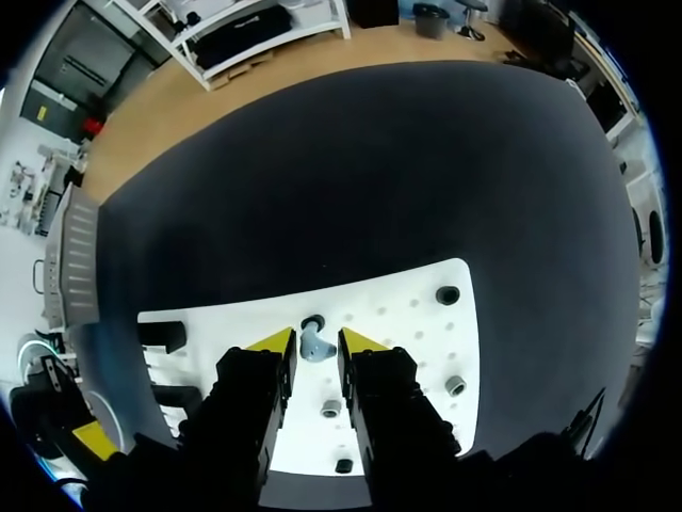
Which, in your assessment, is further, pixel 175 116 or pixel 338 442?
pixel 175 116

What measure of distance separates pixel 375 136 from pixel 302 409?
206 mm

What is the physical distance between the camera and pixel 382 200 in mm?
145

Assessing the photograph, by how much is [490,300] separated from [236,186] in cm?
21.1

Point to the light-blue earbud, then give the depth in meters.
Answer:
[311, 344], 0.101 meters

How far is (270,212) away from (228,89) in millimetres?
1760

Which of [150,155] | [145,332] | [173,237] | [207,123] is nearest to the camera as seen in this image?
[145,332]

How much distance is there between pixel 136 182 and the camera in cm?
21.5

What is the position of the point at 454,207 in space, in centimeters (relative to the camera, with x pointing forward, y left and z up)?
(13.4, -8.7, 2.8)

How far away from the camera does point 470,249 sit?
0.128m

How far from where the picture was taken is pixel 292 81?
3.724 feet

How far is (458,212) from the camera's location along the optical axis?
0.133 meters

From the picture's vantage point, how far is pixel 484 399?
107mm

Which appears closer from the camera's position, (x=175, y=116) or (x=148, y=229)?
(x=148, y=229)

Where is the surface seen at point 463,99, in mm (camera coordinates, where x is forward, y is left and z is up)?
(143, -124, 135)

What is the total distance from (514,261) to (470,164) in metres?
0.078

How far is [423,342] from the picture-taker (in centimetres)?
12.1

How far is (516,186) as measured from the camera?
0.125 m
